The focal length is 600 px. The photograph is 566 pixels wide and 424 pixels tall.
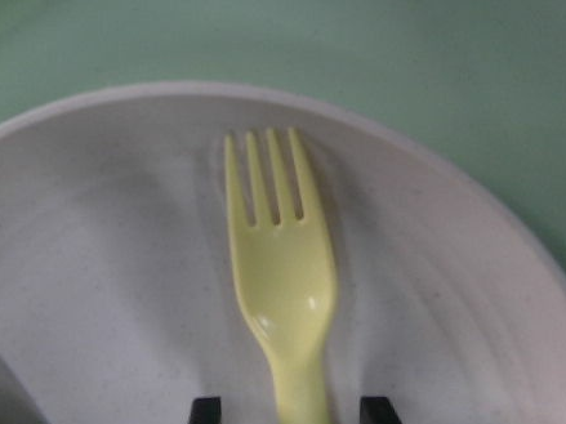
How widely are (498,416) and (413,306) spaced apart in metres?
0.04

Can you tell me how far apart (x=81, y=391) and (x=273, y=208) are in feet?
0.23

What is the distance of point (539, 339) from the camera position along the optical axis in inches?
5.49

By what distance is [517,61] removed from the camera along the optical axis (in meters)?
0.15

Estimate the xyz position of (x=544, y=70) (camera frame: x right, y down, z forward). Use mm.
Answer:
(65, -35, 153)

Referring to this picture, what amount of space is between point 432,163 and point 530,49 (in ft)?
0.16

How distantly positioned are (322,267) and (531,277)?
4.6 cm

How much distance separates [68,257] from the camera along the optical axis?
0.15 m

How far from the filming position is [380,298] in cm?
15.3

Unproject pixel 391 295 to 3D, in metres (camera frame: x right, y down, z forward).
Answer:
(0.027, 0.021, 0.152)

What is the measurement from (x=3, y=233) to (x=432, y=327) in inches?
4.32

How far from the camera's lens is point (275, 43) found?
15.3 cm

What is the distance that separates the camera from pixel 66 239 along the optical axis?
0.15m

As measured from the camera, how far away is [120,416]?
0.16 m

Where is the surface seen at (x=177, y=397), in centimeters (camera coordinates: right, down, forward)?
(-2.8, 4.9, 15.7)

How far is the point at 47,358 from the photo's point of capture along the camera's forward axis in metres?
0.15

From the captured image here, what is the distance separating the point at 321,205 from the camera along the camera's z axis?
14.6 centimetres
